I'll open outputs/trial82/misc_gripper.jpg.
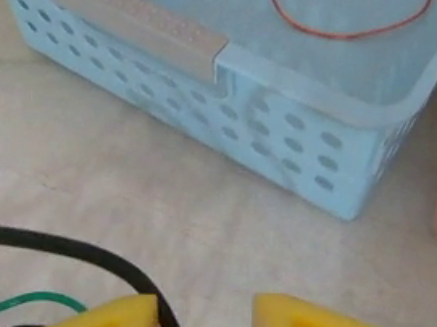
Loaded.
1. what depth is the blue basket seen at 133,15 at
221 millimeters.
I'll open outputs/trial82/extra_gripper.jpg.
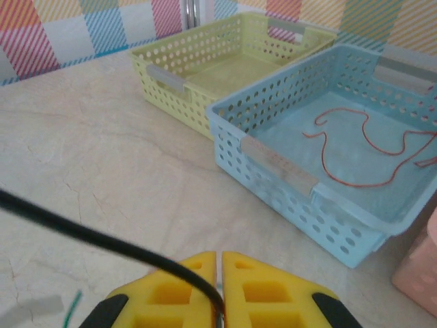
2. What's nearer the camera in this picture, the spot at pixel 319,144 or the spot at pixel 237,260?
The spot at pixel 237,260.
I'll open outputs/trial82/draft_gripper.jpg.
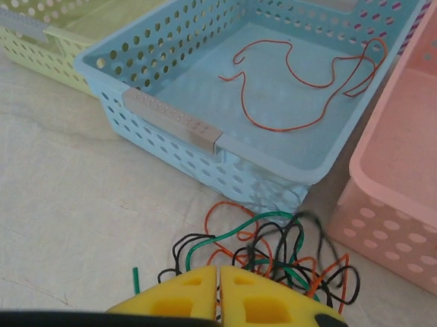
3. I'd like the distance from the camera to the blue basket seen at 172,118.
192 millimeters.
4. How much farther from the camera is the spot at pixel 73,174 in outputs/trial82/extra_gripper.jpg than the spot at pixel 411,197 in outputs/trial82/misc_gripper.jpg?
66 millimeters.
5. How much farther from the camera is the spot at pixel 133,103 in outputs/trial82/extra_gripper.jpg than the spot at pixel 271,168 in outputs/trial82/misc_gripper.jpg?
191 millimeters.
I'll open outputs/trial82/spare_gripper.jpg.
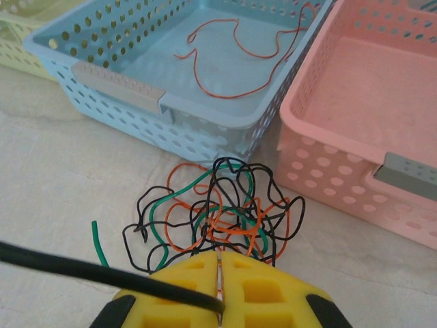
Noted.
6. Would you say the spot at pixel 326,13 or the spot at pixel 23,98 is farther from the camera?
The spot at pixel 23,98.
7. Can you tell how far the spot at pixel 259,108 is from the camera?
170 millimeters.
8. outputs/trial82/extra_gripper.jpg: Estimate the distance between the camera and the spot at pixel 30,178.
335 millimeters.
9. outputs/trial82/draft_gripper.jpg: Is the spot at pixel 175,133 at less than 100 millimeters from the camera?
No.
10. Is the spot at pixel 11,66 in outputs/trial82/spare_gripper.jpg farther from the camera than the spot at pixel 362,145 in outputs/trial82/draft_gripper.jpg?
Yes.
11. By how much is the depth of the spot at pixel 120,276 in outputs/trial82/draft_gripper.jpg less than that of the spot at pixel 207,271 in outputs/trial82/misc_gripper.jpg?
46 millimeters.
